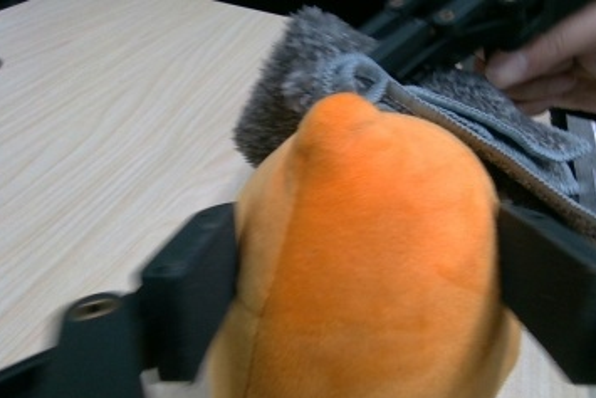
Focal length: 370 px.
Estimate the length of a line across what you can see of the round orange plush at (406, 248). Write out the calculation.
True span ~ 6.0 cm
Edges: (240, 248), (496, 248)
Apparent span = 496 - 240 = 256 px
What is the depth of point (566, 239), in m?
0.073
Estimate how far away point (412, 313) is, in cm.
7.2
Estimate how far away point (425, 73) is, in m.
0.142
